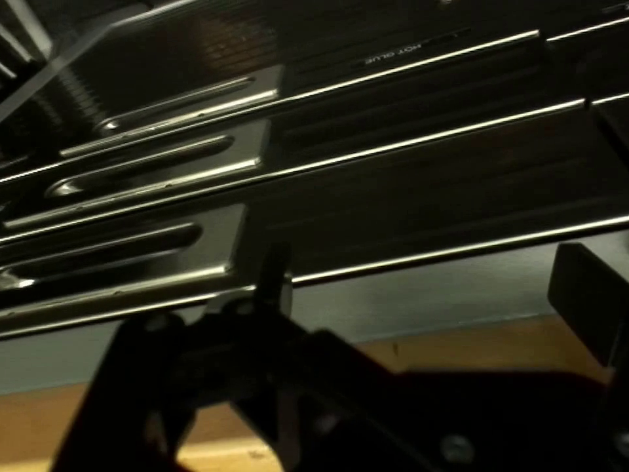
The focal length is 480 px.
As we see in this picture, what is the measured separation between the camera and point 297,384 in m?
0.090

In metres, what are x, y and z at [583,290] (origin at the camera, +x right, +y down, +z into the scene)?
(0.079, 0.016, 0.138)

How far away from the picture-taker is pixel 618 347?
0.121 metres

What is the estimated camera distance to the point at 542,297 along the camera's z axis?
17.7 cm

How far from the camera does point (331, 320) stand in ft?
0.663

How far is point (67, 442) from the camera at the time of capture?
0.077m

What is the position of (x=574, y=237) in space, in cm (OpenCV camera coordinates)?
(10.6, 0.1, 19.0)

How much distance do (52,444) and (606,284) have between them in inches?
8.45

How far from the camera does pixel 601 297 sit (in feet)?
0.423

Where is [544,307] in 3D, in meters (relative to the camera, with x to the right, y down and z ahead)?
(0.085, 0.026, 0.174)

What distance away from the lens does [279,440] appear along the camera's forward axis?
0.102 m

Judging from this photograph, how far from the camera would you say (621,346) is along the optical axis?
12.0cm

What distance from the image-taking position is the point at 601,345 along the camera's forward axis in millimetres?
129

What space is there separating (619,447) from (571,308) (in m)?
0.087
